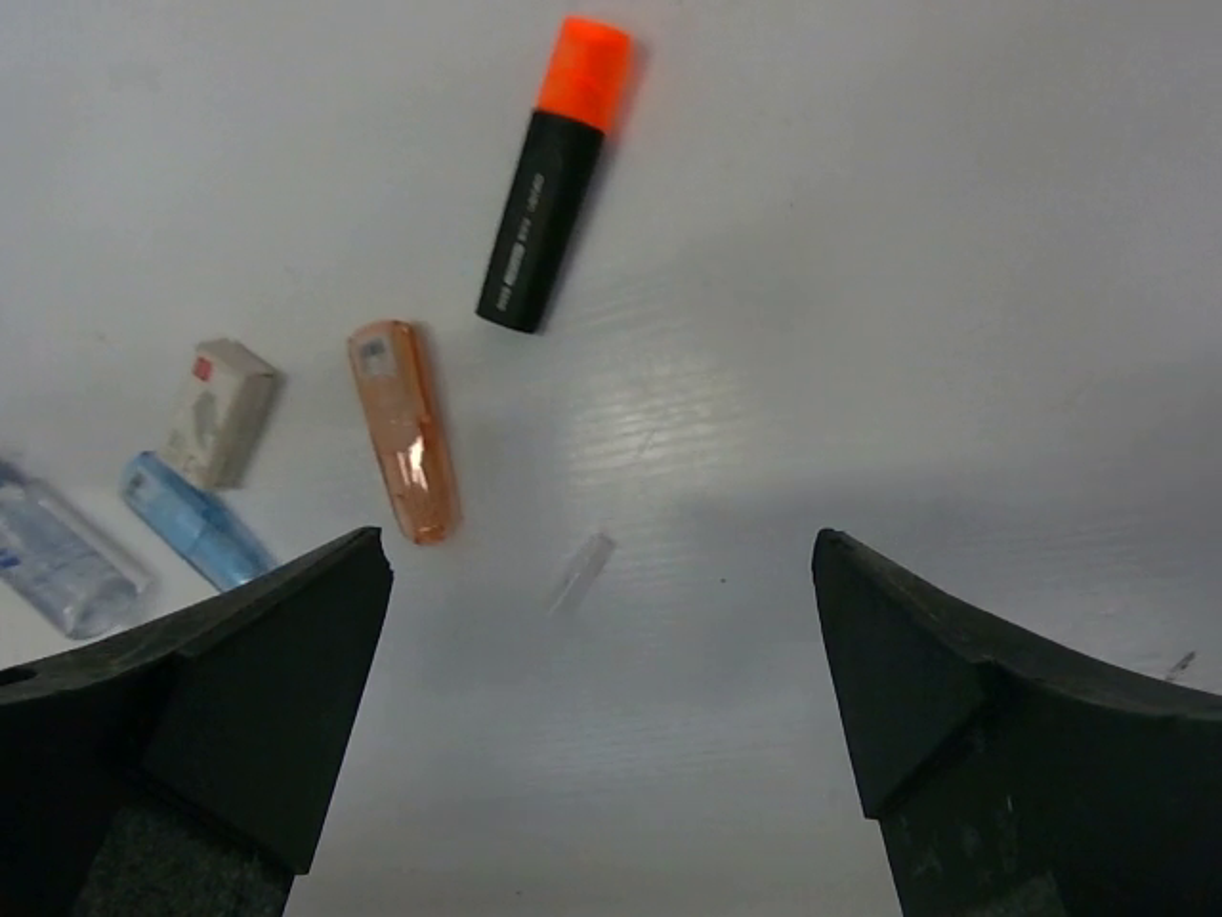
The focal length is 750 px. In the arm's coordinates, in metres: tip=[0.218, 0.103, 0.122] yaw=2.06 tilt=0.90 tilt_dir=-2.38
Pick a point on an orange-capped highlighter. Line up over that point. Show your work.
Orange-capped highlighter: at (545, 193)
Going straight down, the gripper lands at: (720, 505)
Offset right in the image ≈ -0.055 m
Offset up in the image ≈ 0.104 m
Image right, in the arm's axes = (cos(yaw), sin(yaw)) = (cos(2.06), sin(2.06)) = (-0.470, 0.883)
Image up, in the arm's axes = (-sin(yaw), cos(yaw)) = (-0.883, -0.470)
Move = offset right × image right + offset up × image up = -0.055 × (-0.470, 0.883) + 0.104 × (-0.883, -0.470) = (-0.066, -0.097) m
New position = tip + move = (0.218, 0.103) + (-0.066, -0.097) = (0.152, 0.006) m
Distance to move = √((-0.066)² + (-0.097)²) = 0.117 m
Lined up already (within 0.02 m)? 0.117 ≥ 0.02, so no
